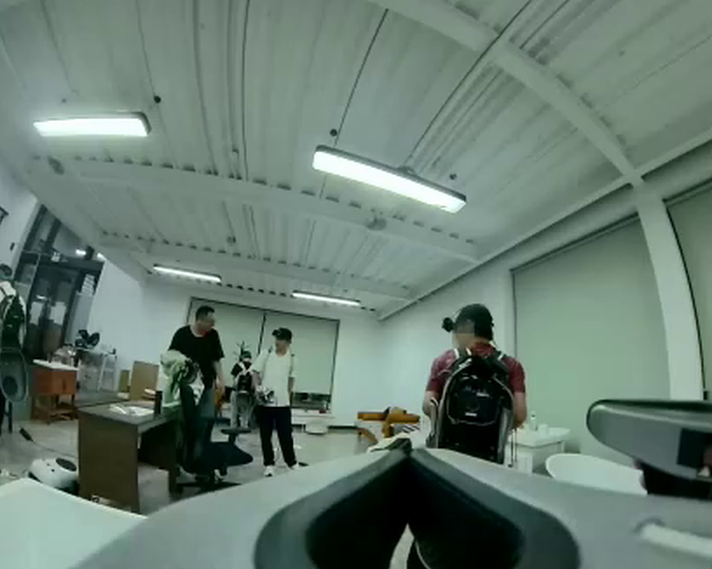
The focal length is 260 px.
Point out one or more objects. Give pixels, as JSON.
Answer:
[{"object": "backpack", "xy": [475, 398]}]

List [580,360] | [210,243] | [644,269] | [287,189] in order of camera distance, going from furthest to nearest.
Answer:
[210,243], [287,189], [580,360], [644,269]

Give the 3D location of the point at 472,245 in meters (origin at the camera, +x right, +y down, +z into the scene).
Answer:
(1.381, -0.508, 3.011)

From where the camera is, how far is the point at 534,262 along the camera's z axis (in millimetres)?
2552

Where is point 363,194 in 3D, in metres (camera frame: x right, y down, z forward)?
(0.060, -0.867, 2.547)

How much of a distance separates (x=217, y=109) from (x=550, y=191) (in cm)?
278.0

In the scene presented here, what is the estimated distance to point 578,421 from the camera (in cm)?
160.0

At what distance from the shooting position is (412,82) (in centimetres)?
144.8

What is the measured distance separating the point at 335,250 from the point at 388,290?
53.63 inches

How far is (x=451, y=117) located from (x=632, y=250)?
1877 millimetres

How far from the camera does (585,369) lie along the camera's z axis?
1.71 m

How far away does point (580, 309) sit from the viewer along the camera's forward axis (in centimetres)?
190.8

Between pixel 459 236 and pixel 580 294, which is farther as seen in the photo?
pixel 459 236

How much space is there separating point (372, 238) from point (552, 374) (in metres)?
2.54

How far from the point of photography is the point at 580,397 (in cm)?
166.9

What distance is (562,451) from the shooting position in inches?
56.55

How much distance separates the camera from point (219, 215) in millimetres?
3182

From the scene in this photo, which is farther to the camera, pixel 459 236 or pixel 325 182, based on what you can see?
pixel 459 236
